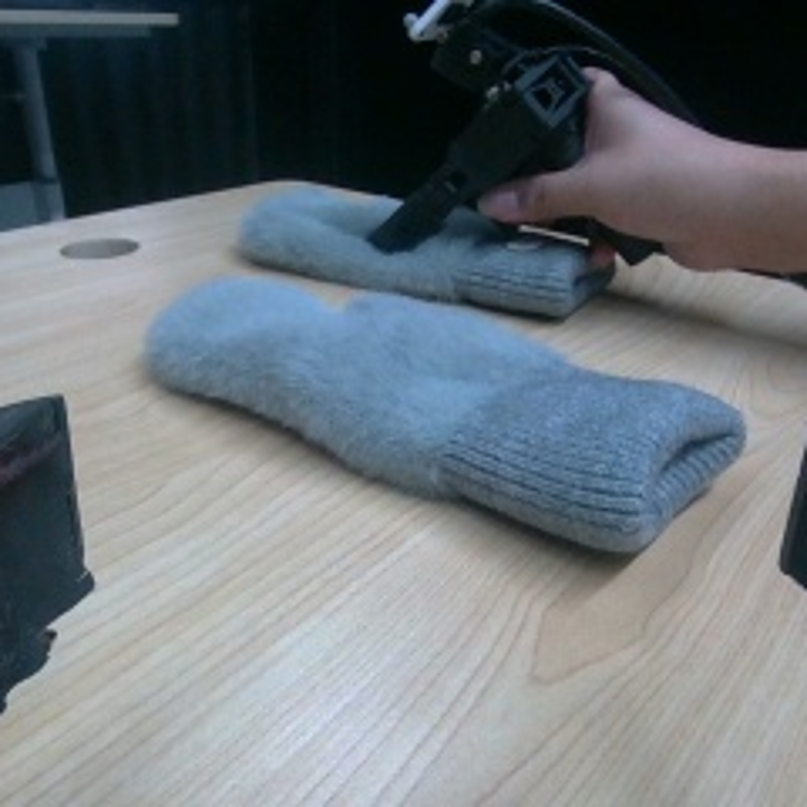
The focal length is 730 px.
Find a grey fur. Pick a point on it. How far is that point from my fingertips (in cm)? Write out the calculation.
Where the fingertips would meet: pixel (425, 452), depth ≈ 11.4 cm
Grey fur: pixel (438, 401), depth ≈ 23.7 cm
Ahead = object depth − fingertip depth = 23.7 − 11.4 = 12.3 cm
Right of the fingertips ≈ 1.5 cm
Down from the fingertips ≈ -0.8 cm
Distance = √(ahead² + right² + down²) = √(12.3² + 1.5² + (-0.8)²) = 12.4 cm
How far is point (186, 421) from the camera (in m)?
0.276
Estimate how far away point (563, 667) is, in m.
0.172
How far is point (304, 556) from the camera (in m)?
0.207
